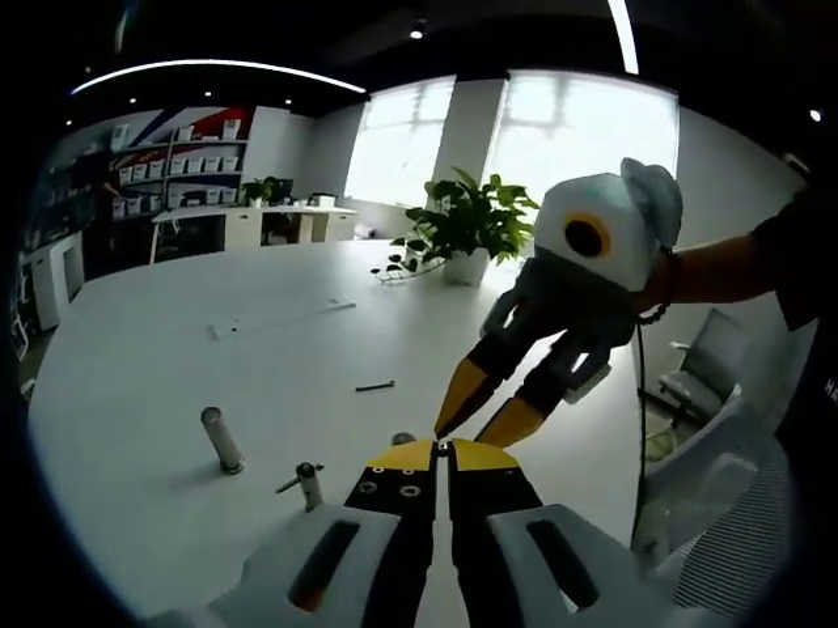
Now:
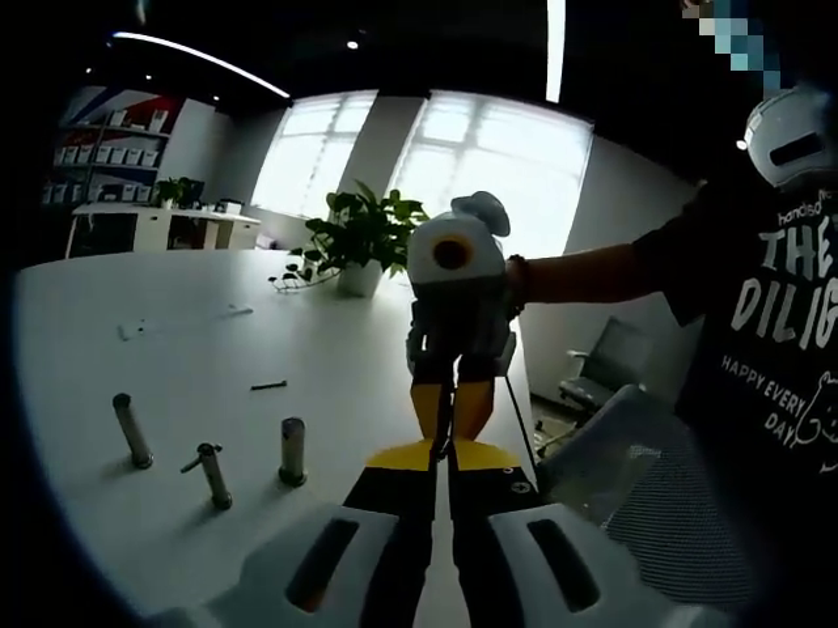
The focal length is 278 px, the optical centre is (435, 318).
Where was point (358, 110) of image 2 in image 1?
[439, 97]
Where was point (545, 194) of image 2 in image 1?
hidden
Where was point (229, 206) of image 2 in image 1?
[322, 199]
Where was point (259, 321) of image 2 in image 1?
[363, 315]
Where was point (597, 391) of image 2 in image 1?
[694, 387]
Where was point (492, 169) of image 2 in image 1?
[585, 148]
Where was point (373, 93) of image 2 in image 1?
[451, 79]
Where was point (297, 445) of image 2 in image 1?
hidden
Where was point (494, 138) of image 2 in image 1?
[582, 115]
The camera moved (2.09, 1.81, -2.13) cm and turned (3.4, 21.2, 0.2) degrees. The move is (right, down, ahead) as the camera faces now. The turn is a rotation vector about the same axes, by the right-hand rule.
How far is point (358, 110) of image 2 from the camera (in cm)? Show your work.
Match in image 1: (439, 97)
Lens distortion: too large to triangulate
Depth ≈ 282.0 cm
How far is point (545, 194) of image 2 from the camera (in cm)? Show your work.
Match in image 1: hidden, so can't triangulate
Depth ≈ 222.7 cm
